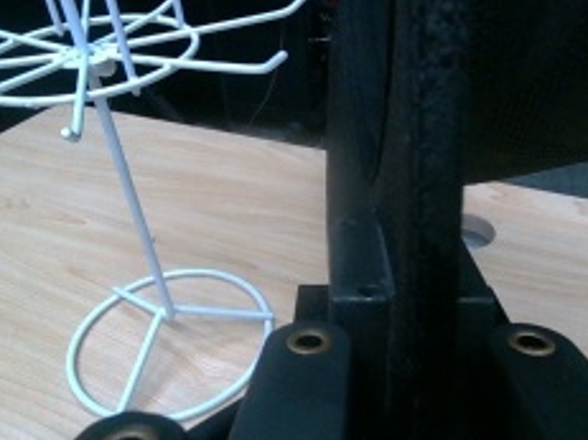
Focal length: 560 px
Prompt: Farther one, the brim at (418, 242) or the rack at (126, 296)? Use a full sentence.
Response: Out of the brim at (418, 242) and the rack at (126, 296), the one further from the camera is the rack.

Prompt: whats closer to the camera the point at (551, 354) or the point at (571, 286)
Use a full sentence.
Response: Comparing the point at (551, 354) and the point at (571, 286), the smaller distance from the camera belongs to the point at (551, 354).

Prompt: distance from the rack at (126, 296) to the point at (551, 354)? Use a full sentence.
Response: The distance from the rack at (126, 296) to the point at (551, 354) is 38.2 centimetres.

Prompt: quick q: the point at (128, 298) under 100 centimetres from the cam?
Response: Yes

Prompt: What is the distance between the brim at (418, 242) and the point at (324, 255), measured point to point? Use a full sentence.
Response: The 3D distance between the brim at (418, 242) and the point at (324, 255) comes to 39.0 centimetres.

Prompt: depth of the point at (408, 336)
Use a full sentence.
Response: Along the camera's viewing axis, the point at (408, 336) is 6.4 centimetres out.

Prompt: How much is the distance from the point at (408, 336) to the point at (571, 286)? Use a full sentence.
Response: The point at (408, 336) and the point at (571, 286) sit about 38.5 centimetres from each other.

